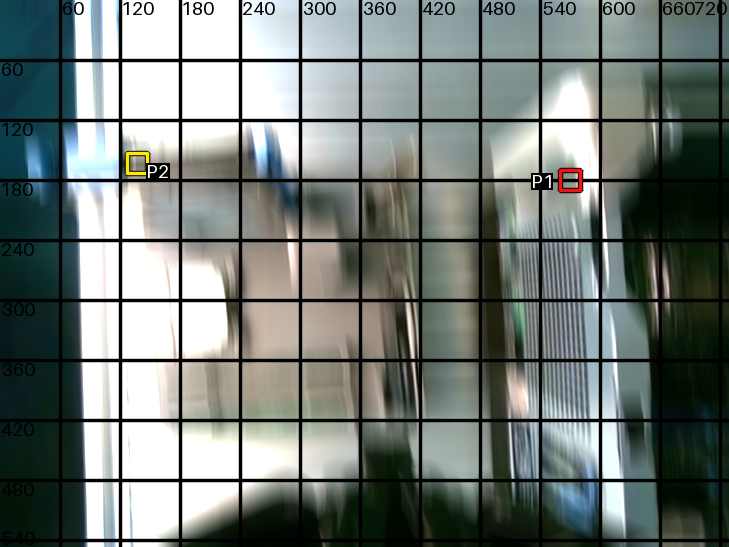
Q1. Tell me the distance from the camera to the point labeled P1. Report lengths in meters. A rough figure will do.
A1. 0.24 metres

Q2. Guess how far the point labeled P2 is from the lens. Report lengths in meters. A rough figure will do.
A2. 0.22 metres

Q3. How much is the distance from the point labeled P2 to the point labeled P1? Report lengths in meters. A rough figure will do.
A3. 0.23 metres

